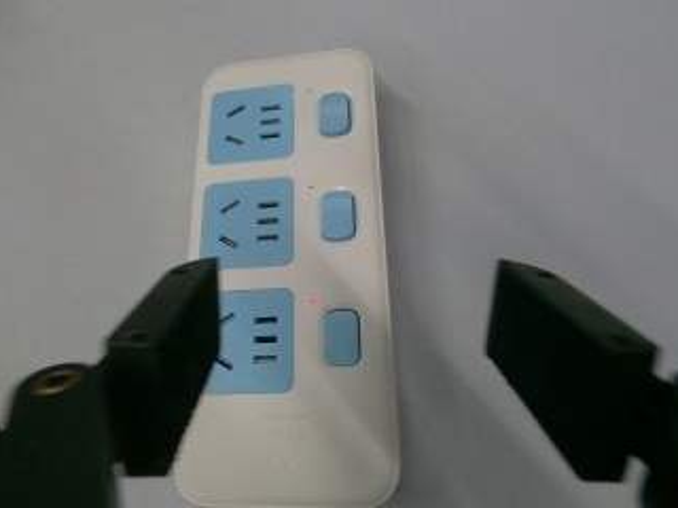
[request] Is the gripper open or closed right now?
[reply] It's open
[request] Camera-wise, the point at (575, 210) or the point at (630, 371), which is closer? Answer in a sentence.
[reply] It looks like the point at (630, 371) is nearer.
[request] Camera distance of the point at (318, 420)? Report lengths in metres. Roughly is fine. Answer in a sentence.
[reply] The camera is 0.14m from the point at (318, 420).
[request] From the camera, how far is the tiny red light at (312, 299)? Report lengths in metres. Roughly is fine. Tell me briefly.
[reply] 0.15m, roughly.
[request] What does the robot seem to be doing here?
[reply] It seems to be reaching toward a white power strip with blue switches, perhaps to press a switch or pick it up.
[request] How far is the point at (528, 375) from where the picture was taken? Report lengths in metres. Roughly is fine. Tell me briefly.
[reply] Approximately 0.09m.
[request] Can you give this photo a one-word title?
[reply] Outlets
